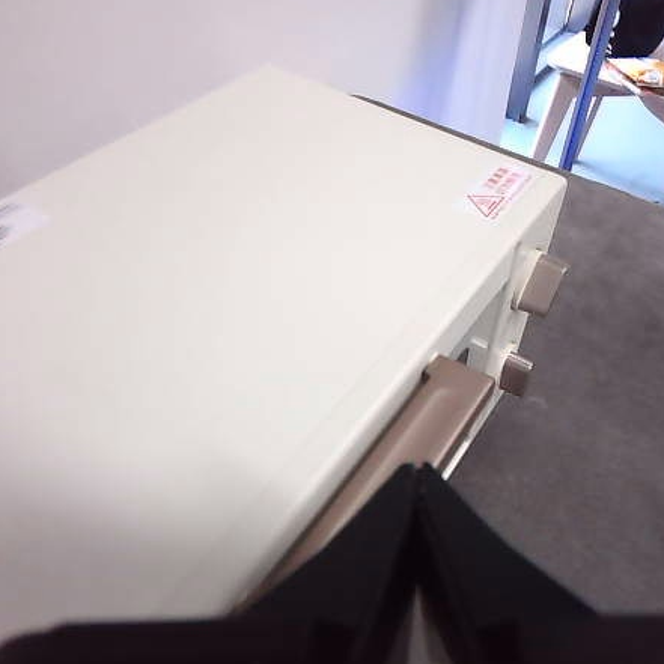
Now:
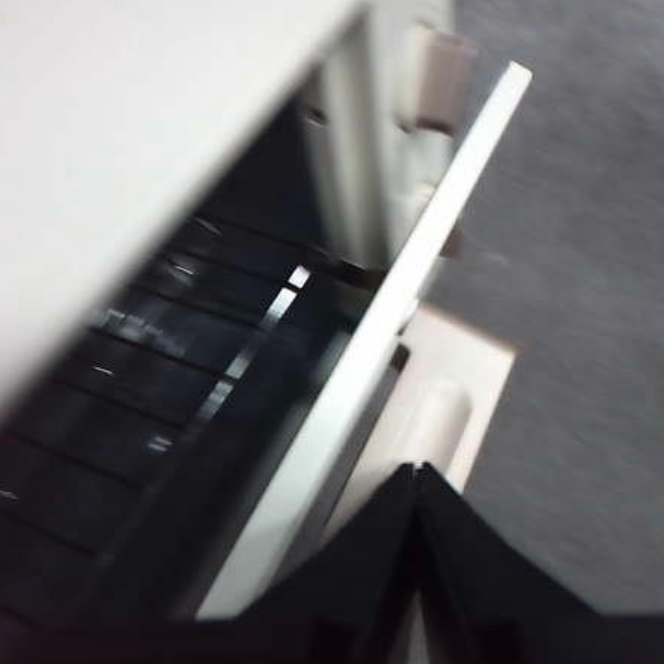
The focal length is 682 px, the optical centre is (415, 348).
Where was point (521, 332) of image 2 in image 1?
[554, 462]
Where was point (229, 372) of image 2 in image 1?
hidden
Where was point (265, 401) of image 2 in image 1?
hidden
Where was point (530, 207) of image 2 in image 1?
[566, 367]
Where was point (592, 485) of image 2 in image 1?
[598, 588]
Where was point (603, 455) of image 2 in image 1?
[607, 567]
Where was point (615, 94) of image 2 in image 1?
[636, 292]
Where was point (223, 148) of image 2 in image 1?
[451, 321]
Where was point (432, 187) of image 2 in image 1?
[514, 346]
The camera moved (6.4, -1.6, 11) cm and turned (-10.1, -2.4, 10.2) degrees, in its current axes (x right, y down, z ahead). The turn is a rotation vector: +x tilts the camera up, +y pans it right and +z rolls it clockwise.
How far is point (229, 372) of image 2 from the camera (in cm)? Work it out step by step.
Match in image 1: hidden, so can't triangulate
Estimated depth: about 33.2 cm
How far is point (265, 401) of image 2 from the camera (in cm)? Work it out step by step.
Match in image 1: hidden, so can't triangulate
Estimated depth: about 31.9 cm
